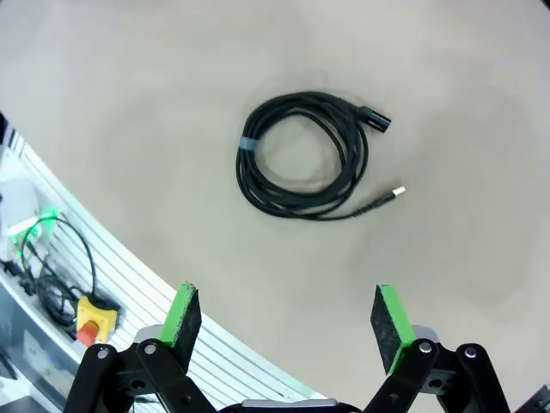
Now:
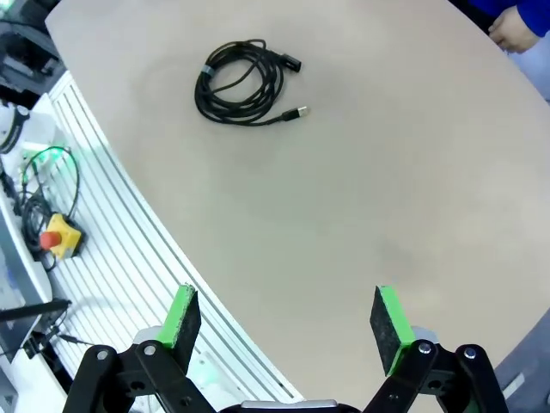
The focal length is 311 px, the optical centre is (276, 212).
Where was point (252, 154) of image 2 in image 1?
[339, 256]
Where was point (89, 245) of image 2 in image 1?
[128, 316]
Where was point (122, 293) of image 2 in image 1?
hidden
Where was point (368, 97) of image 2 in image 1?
[473, 161]
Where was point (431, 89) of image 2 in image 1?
[535, 139]
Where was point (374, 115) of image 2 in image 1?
[479, 186]
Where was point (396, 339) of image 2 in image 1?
on the gripper
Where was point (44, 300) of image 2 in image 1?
hidden
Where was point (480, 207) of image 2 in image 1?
out of view
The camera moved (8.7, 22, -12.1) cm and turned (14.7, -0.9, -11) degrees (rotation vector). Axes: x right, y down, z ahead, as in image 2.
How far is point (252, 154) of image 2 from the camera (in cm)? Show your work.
Match in image 1: (339, 256)
Lens distortion: small
Without the rotation = (339, 256) rotated by (-14.7, 0.9, 11) degrees = (331, 355)
Disparity in y = 355 - 154 = 201 px
Pixels from centre = 355 - 212 = 143 px
Depth = (focal length · move down - pixels from centre · move ahead) / disparity = (311 · 22 - 143 · (-12.1)) / 201 = (6842 - (-1730.3)) / 201 = 8572.3 / 201 = 42.6 cm
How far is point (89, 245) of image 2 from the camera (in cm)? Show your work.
Match in image 1: (128, 316)
Lens distortion: too large to triangulate
Depth ≈ 63.3 cm
